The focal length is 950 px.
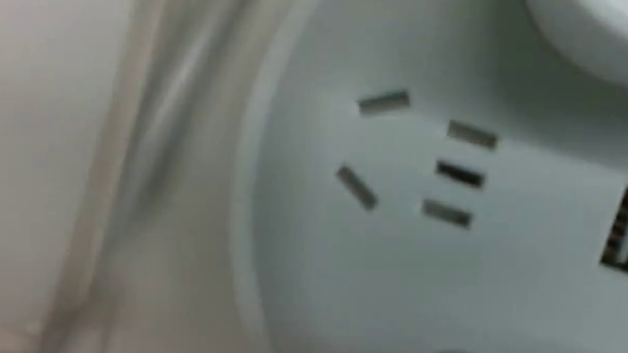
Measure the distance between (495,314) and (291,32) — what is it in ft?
0.17

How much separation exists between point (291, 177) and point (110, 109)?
0.090ft

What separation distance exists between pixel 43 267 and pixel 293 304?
0.120 feet

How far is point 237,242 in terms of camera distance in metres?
0.15

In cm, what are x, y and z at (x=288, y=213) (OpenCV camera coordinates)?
(-0.4, 0.6, 14.7)

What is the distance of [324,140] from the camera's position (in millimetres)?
144

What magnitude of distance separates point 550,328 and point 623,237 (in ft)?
0.06

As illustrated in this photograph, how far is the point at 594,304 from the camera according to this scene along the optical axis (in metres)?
0.14

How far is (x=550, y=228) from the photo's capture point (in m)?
0.14

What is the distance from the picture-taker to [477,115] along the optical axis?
0.14 metres

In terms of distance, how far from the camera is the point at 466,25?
0.456ft

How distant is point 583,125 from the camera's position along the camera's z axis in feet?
0.45

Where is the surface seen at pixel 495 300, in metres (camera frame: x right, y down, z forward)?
(0.027, 0.018, 0.139)

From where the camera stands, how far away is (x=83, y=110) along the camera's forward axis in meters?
0.14

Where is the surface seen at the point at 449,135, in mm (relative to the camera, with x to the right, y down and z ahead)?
(20, -6, 140)

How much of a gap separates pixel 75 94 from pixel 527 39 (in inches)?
2.58

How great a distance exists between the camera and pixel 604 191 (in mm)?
135

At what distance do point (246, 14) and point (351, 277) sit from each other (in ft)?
0.15
